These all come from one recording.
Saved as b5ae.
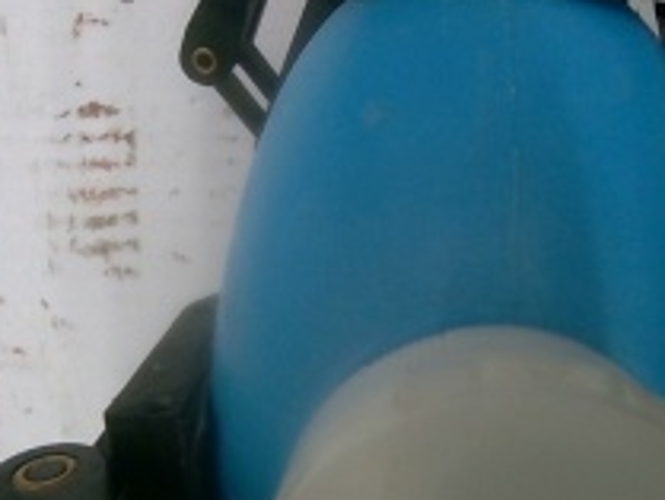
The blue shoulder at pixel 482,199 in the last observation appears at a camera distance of 2.9in.
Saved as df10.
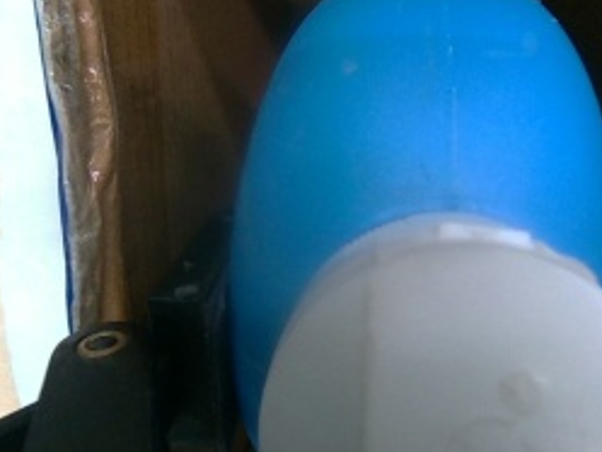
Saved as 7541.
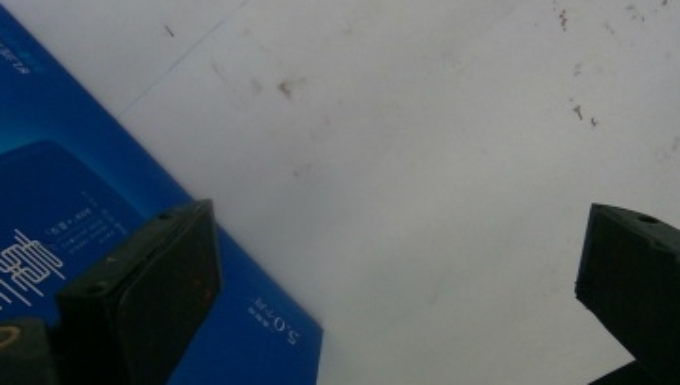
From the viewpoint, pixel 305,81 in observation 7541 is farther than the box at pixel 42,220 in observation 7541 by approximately 2.7in.
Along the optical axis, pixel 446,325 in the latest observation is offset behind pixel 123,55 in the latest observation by 2.3in.
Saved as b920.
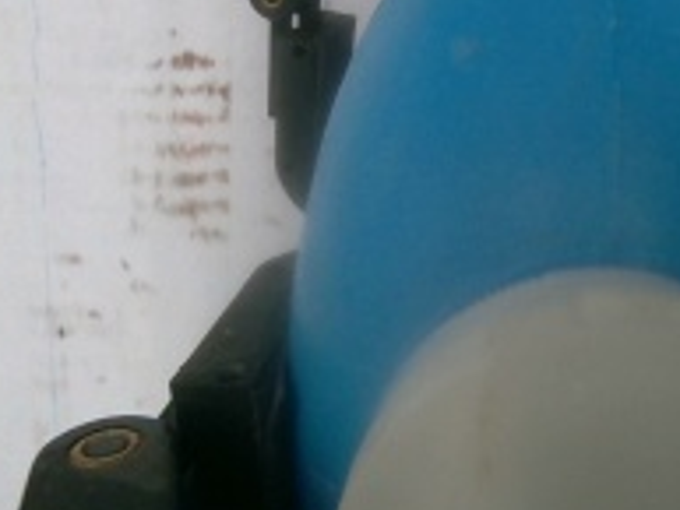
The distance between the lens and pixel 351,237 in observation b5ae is 2.9in.
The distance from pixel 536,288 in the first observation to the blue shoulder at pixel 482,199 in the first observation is 0.4in.
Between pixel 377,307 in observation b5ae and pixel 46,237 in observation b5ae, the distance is 11.3in.
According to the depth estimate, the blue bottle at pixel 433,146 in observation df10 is 2.8in from the camera.
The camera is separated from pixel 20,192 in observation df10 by 10.7in.
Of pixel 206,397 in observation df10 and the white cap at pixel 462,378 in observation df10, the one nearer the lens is the white cap at pixel 462,378 in observation df10.
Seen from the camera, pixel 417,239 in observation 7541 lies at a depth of 9.8in.
